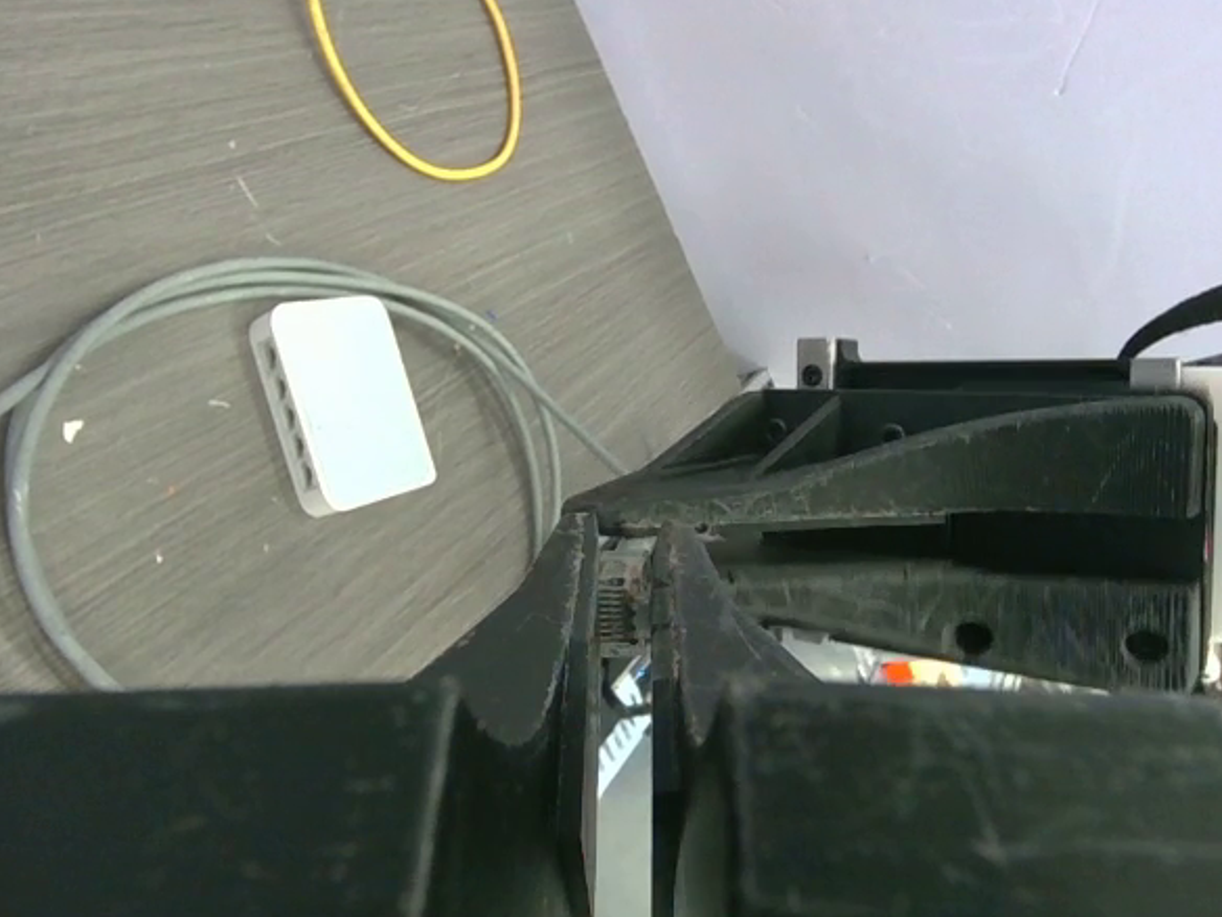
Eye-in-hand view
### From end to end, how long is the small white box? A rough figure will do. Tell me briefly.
close to 4 inches

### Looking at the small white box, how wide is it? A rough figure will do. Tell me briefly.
3 inches or so.

